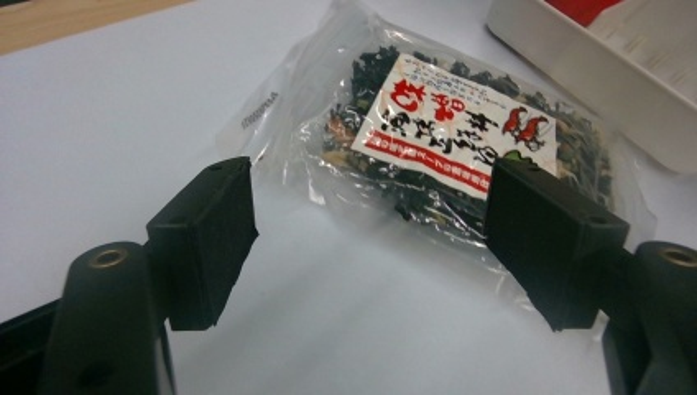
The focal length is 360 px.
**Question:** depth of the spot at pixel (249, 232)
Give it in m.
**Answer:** 0.102 meters

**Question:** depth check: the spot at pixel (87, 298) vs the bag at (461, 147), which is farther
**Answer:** the bag at (461, 147)

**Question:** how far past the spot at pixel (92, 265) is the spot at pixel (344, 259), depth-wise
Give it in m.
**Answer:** 0.127 meters

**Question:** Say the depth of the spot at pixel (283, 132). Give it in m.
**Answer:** 0.217 meters

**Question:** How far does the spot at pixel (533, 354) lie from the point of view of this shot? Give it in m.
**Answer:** 0.189 meters

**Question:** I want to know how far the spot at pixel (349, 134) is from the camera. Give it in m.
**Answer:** 0.216 meters

